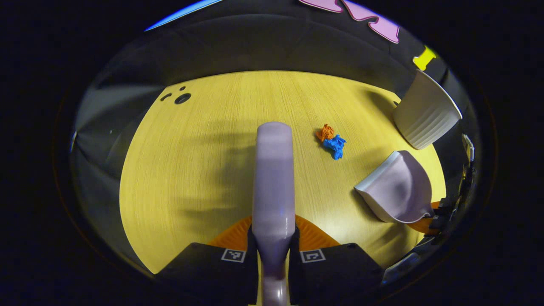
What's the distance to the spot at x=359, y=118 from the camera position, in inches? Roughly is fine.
12

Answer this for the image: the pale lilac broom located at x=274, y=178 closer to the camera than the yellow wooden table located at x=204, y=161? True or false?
True.

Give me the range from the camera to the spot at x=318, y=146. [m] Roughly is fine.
0.24

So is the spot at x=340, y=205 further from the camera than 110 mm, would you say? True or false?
True.

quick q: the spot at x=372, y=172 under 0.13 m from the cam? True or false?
False.

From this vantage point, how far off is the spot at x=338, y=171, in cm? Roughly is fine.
22

